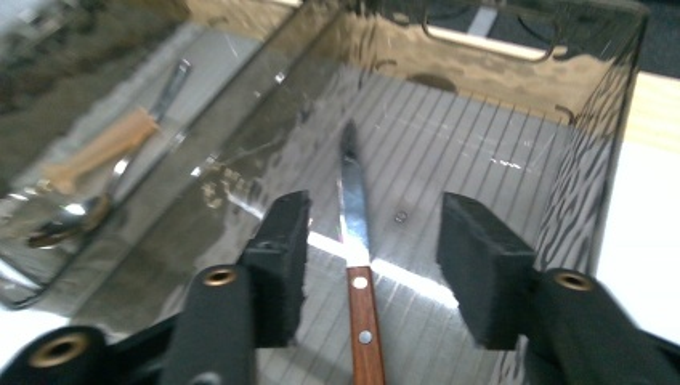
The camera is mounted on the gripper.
Along the viewing direction, how far away is the point at column 427, row 77, in centimetres?
26.6 centimeters
Which is farther out, the point at column 116, row 141 or the point at column 300, row 61?
the point at column 116, row 141
How far apart are the point at column 427, row 77 and the point at column 372, row 42 in real space, point to point, in centimetres?
4.9 centimeters
